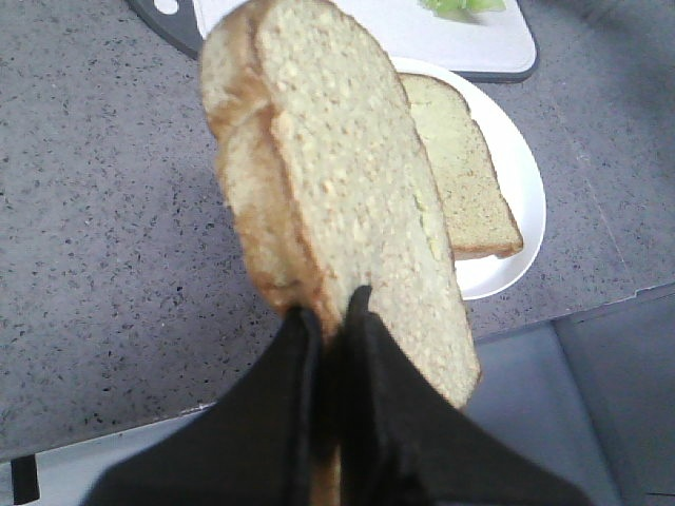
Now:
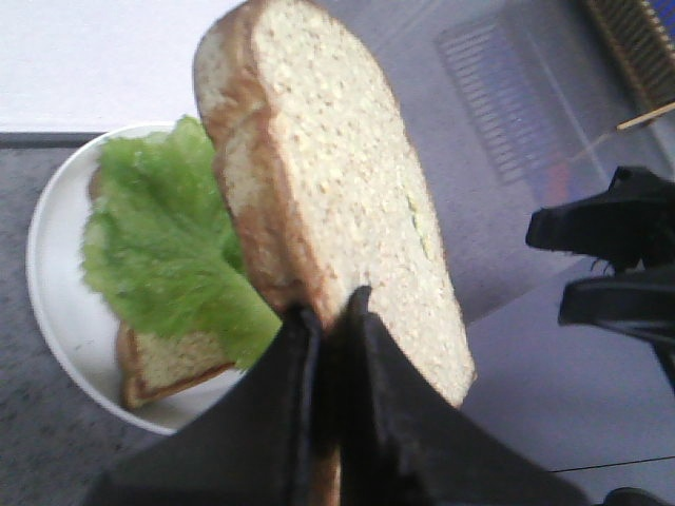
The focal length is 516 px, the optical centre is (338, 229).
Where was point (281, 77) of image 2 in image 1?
moved
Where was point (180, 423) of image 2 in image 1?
hidden
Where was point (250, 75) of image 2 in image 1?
moved
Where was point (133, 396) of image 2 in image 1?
hidden
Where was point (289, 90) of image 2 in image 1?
moved
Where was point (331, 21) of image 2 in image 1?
moved
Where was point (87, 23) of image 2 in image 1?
out of view
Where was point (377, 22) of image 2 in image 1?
out of view
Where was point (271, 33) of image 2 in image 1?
moved
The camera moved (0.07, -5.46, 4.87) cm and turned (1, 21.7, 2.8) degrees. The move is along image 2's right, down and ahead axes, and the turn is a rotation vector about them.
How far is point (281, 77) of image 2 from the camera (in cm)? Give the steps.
In image 1: it moved, so can't triangulate
Depth: about 11.5 cm
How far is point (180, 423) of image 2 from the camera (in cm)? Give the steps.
In image 1: hidden, so can't triangulate
Depth: about 25.6 cm
